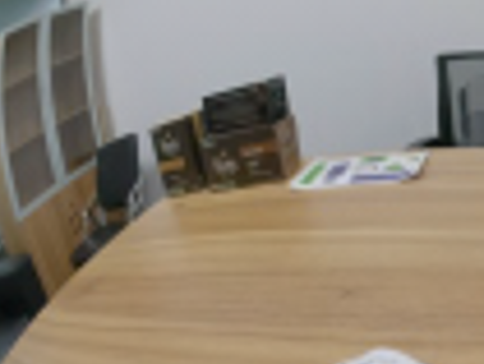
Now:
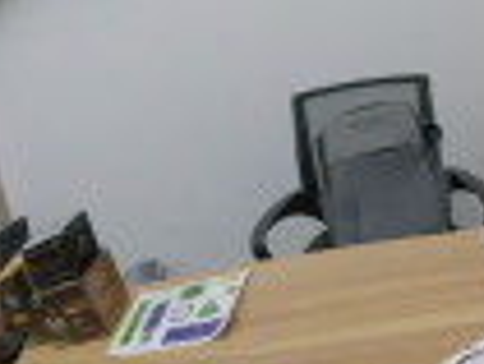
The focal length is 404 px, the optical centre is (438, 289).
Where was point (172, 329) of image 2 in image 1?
[360, 175]
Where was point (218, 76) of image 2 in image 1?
[360, 31]
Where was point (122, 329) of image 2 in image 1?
[300, 176]
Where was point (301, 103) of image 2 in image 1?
[444, 63]
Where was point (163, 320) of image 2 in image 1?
[347, 171]
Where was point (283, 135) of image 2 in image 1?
[416, 94]
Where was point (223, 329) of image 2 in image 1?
[414, 175]
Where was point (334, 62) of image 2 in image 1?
[470, 35]
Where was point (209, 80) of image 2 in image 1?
[351, 34]
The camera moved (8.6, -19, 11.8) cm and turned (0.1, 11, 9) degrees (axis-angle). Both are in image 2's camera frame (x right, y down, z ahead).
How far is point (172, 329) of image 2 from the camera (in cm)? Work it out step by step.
In image 1: (360, 175)
Lens distortion: too large to triangulate
Estimated depth: about 42.7 cm
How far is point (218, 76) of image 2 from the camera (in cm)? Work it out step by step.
In image 1: (360, 31)
Lens distortion: too large to triangulate
Estimated depth: about 125.3 cm
